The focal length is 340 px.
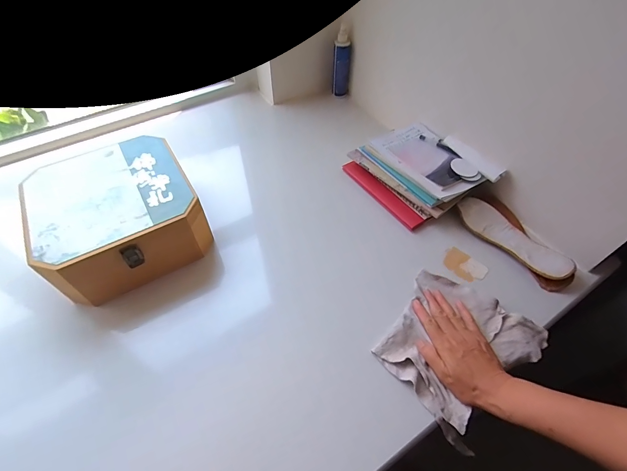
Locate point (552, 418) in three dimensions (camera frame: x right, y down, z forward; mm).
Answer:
(258, 197, 364)

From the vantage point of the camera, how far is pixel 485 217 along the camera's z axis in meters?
0.643

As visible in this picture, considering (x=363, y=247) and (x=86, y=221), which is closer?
(x=86, y=221)

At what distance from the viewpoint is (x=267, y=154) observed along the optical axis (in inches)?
41.68

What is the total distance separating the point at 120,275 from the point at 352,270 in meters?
0.792

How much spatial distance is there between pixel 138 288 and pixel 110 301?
4.5 centimetres

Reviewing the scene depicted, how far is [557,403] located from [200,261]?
0.541 m

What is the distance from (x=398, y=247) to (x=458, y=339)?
59.0 cm

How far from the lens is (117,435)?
115.4 cm

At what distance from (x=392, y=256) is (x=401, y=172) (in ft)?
1.537

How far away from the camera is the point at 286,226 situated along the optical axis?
1177 millimetres

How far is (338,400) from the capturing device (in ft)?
4.166

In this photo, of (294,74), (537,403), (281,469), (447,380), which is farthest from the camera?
(281,469)

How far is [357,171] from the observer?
2.316ft

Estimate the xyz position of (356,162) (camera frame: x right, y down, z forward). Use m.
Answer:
(0.090, -0.152, 0.702)

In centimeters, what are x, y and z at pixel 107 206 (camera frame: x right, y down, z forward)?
(-32.2, -4.6, 52.7)

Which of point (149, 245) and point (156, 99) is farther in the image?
point (156, 99)

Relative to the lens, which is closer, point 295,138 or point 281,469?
point 295,138

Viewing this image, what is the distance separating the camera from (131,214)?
51.6 centimetres

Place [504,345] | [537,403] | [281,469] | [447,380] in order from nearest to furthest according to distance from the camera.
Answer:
[537,403] → [447,380] → [504,345] → [281,469]

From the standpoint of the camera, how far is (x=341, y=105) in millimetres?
944

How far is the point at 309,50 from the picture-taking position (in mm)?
851

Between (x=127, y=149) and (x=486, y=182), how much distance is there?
0.664 m
